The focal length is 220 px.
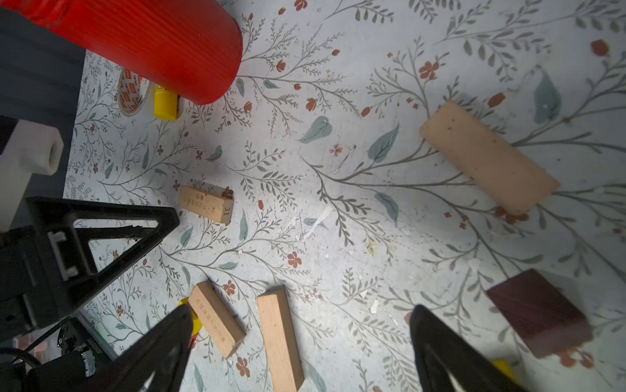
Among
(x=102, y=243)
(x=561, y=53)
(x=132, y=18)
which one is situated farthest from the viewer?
(x=102, y=243)

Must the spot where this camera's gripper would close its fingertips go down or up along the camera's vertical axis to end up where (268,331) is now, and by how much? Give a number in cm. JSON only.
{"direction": "down", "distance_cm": 6.8}

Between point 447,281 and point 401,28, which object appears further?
point 401,28

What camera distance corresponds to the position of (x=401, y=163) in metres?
0.170

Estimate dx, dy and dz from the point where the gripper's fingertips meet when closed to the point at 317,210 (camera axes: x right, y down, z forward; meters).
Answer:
(0.015, -0.035, 0.105)

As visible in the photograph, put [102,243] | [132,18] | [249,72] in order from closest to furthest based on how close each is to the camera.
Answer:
[132,18] → [249,72] → [102,243]

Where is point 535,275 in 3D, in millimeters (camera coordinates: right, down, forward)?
(139, 47, 130)

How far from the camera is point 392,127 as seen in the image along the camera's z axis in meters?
0.174

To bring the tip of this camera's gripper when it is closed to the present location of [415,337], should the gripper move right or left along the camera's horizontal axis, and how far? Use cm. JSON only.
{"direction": "right", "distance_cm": 4.9}

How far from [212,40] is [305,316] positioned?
26.7 centimetres

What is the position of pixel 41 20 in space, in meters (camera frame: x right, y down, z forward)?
(-0.180, -0.111, 0.152)

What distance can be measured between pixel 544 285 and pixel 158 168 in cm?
40.0

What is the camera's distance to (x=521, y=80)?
14.1cm

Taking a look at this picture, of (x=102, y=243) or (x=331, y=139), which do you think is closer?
(x=331, y=139)

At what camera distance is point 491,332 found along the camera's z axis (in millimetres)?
140

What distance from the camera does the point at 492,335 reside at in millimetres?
140

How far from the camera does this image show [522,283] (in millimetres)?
132

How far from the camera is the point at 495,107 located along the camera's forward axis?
0.479ft

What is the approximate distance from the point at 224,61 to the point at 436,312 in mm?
290

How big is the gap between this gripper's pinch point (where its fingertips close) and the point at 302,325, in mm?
124

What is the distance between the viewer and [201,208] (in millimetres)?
247

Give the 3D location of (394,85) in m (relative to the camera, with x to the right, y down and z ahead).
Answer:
(0.074, -0.079, 0.175)

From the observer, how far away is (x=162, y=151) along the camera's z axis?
1.023 ft

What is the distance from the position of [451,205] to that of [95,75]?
61.1cm

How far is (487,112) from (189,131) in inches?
12.08

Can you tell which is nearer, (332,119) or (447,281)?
(447,281)

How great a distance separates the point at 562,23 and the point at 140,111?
16.33 inches
